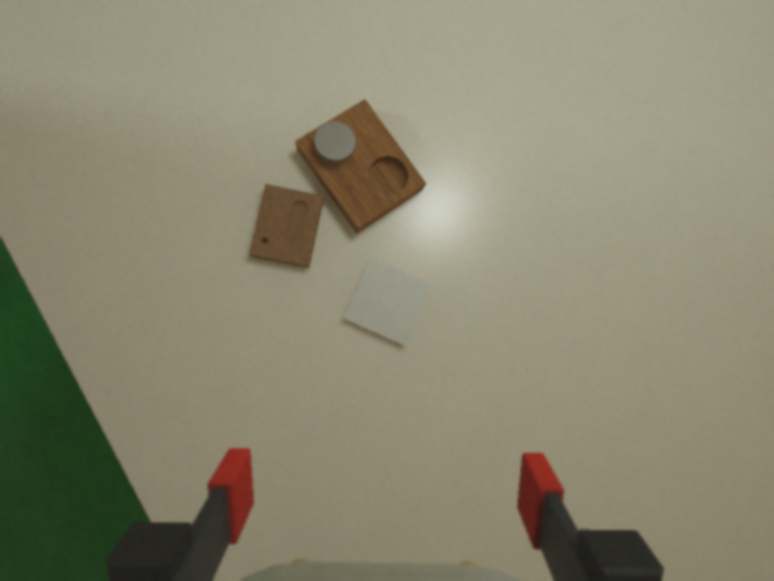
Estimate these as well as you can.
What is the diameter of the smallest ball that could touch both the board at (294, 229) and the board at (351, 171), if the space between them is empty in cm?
0.6

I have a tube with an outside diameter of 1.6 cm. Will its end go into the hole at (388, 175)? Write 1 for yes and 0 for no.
1

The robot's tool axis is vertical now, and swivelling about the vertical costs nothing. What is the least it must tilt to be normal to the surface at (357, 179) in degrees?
0

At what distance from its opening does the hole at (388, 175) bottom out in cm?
0.9

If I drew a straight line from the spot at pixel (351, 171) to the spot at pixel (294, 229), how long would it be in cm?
7.0

